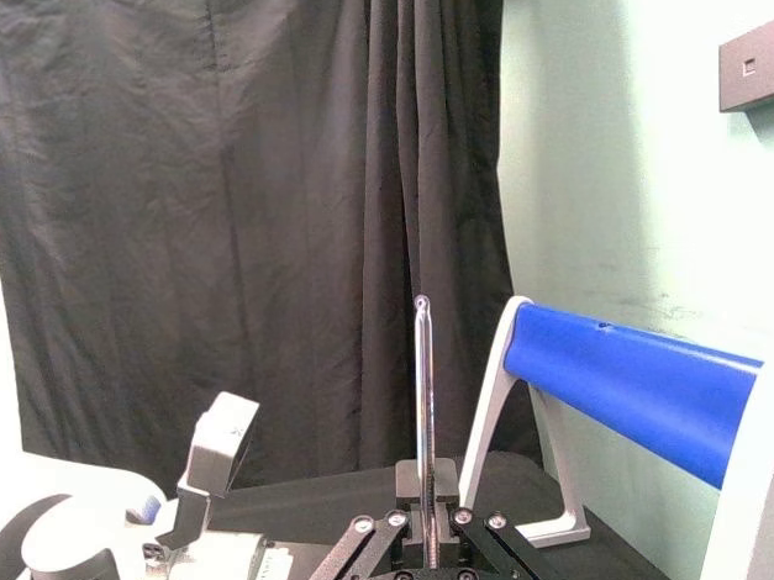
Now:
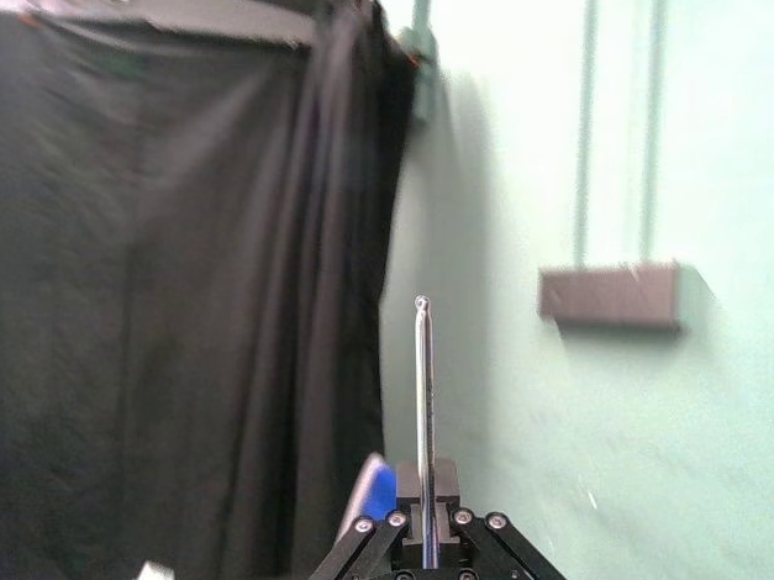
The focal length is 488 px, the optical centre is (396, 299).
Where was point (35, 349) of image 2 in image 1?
[157, 268]
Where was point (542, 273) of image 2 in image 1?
[719, 48]
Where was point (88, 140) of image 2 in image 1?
[162, 44]
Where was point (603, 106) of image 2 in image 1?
out of view
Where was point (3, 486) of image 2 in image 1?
[157, 397]
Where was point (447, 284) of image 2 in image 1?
[574, 127]
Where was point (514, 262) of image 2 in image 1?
[668, 60]
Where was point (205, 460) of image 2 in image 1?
[329, 359]
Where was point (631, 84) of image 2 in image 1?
out of view
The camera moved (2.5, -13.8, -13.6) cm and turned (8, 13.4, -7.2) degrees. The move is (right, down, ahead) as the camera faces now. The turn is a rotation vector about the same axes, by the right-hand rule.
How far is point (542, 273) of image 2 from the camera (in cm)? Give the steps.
Same point in image 1: (719, 48)
Lens distortion: small
With the camera's turn undone = (719, 48) rotated by (-8, -13.4, 7.2) degrees = (583, 180)
Disparity in y = 180 − 273 = -93 px
Pixels from centre = 180 − 299 = -119 px
Depth = (focal length × move down − pixels from centre × move ahead) / disparity = (488 × (-13.8) − (-119) × (-13.6)) / (-93) = (-6734.4 − 1618.4) / (-93) = -8352.8 / (-93) = 89.8 cm
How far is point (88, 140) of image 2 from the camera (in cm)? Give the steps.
Same point in image 1: (162, 44)
Lens distortion: small
With the camera's turn undone = (162, 44) rotated by (-8, -13.4, 7.2) degrees = (60, 61)
Disparity in y = 61 − 140 = -79 px
Pixels from centre = 61 − 299 = -238 px
Depth = (focal length × move down − pixels from centre × move ahead) / disparity = (488 × (-13.8) − (-238) × (-13.6)) / (-79) = (-6734.4 − 3236.8) / (-79) = -9971.2 / (-79) = 126.2 cm
